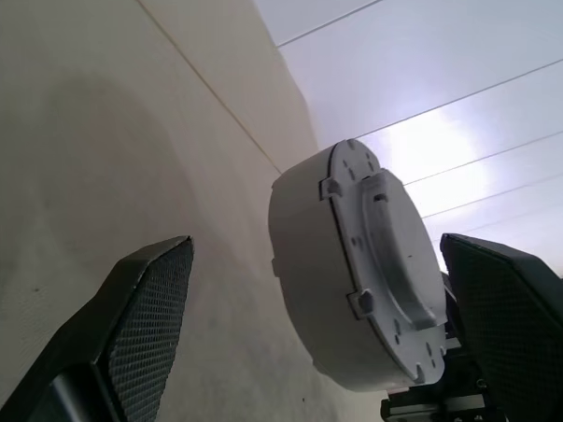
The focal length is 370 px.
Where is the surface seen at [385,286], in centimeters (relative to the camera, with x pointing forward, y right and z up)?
(11.8, 3.3, -2.4)

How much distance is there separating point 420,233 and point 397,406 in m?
0.128

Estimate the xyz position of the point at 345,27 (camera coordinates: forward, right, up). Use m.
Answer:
(0.649, 0.113, 0.325)

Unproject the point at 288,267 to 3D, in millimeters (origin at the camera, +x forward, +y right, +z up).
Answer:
(117, 2, -18)

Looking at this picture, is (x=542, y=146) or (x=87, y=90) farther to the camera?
(x=542, y=146)

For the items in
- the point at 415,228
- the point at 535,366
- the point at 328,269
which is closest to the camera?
the point at 535,366

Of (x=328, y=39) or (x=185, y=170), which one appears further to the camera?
(x=328, y=39)

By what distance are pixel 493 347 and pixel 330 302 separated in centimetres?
4.5

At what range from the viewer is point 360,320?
0.107 m

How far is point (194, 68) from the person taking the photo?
26.6cm

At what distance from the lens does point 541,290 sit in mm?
65

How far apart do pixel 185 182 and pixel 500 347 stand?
0.164m

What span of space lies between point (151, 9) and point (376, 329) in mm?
236

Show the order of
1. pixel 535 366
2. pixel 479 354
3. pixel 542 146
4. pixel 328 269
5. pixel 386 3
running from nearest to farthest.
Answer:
1. pixel 535 366
2. pixel 479 354
3. pixel 328 269
4. pixel 386 3
5. pixel 542 146

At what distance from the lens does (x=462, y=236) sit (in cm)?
9.8

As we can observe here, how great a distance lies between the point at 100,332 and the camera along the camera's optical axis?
0.060 m

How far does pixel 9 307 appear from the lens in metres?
0.098

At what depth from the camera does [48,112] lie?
0.131m

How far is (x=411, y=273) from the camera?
117mm

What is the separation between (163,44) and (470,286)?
0.739 feet

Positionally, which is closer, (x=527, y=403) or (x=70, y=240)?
(x=527, y=403)

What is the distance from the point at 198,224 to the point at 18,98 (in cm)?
9.7

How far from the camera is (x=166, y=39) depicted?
0.787 feet
